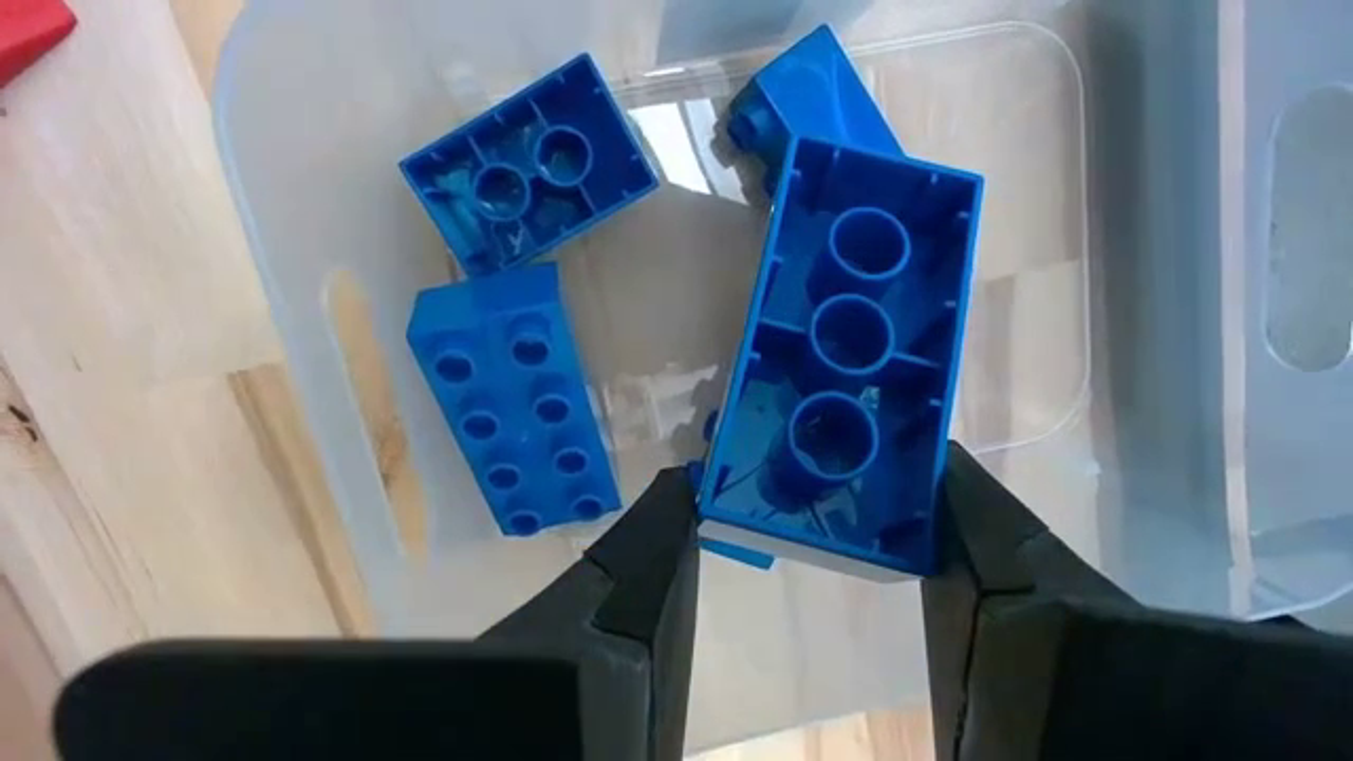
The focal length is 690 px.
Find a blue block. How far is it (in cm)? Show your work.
Pixel: (538, 170)
Opposite edges: (438, 228), (622, 119)
Span in pixels = √((622 − 438)² + (228 − 119)²) = 214 px
Physical span ≈ 4.7 cm
Depth = focal length × physical span ÷ span in pixels = 690 × 4.7 ÷ 214 = 15.2 cm
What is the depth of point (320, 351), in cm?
18.0
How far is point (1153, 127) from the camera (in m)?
0.178
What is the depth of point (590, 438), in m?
0.153
